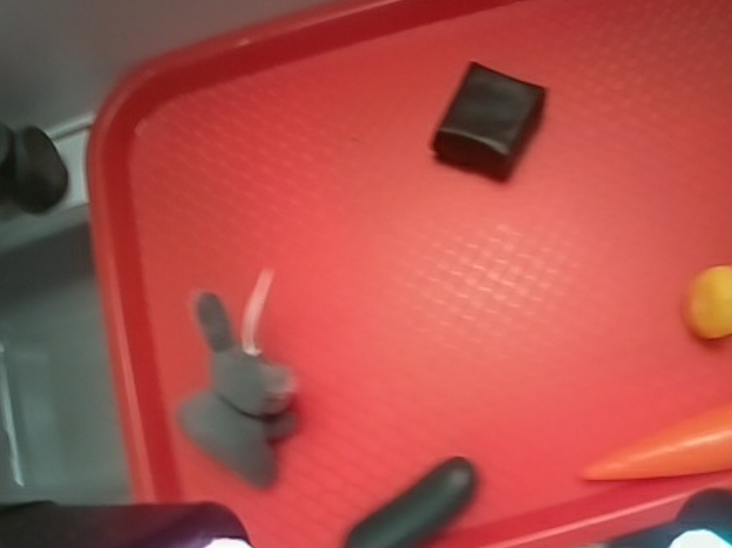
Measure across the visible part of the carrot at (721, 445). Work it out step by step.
Actual size: about 2.7 cm
Edges: (712, 411), (728, 469)
Size in pixels = sqrt((728 - 712)^2 + (469 - 411)^2) = 60 px
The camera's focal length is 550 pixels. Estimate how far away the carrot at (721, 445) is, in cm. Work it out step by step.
Distance from the camera = focal length * actual size / size in pixels = 550 * 2.7 / 60 = 24.8 cm
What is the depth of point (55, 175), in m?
0.292
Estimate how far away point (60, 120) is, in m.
0.308
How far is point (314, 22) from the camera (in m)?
0.292
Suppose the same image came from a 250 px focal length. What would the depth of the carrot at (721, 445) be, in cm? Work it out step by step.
Distance from the camera = focal length * actual size / size in pixels = 250 * 2.7 / 60 = 11.2 cm
